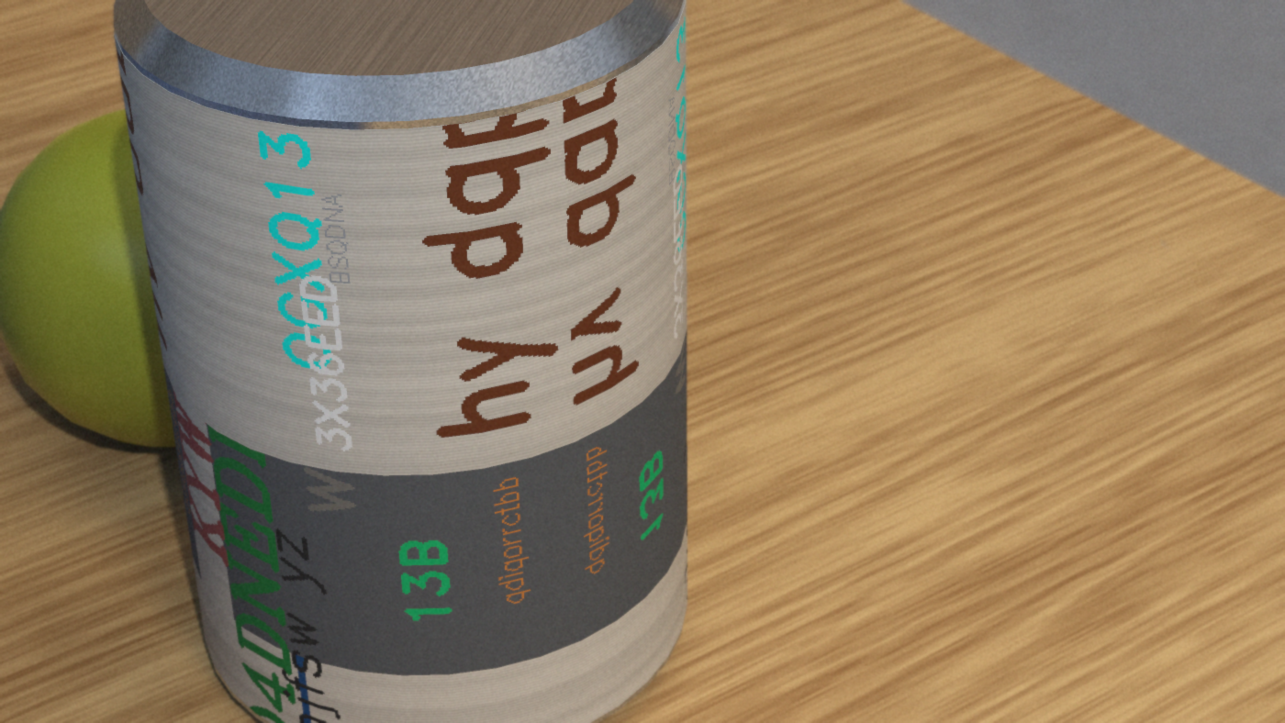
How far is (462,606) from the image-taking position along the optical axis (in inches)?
12.34

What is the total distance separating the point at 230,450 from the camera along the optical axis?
1.015 ft

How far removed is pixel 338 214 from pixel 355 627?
6.5cm

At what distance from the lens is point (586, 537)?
316mm

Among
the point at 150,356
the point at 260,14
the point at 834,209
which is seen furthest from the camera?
the point at 834,209

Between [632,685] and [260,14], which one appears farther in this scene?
[632,685]

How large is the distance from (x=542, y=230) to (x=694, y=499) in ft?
0.36

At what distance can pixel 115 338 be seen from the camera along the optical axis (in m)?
0.37

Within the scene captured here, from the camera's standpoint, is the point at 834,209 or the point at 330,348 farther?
the point at 834,209

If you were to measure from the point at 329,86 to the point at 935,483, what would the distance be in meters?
0.15

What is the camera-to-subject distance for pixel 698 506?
0.39 meters

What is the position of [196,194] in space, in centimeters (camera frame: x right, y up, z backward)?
(-5.5, 2.1, -28.8)

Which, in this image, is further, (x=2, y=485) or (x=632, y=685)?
(x=2, y=485)

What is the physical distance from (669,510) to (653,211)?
0.168 feet

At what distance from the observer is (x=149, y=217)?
303mm

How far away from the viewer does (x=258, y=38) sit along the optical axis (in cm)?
28.2

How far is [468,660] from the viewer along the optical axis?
319 millimetres

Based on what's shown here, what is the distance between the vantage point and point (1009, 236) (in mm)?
457

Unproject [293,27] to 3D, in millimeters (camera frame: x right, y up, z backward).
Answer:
(-43, 41, -285)

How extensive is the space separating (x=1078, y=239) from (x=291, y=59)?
21.9 centimetres

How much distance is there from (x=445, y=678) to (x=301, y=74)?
9.0 centimetres

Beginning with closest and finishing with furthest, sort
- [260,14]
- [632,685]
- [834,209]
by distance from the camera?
[260,14], [632,685], [834,209]

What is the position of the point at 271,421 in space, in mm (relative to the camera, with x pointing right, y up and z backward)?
(-48, -8, -301)
